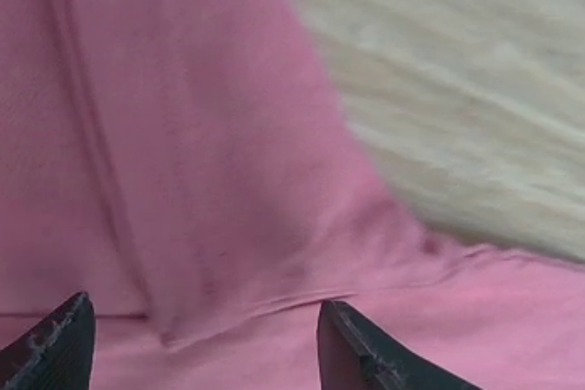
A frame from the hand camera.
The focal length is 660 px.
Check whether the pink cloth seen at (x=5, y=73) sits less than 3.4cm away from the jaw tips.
no
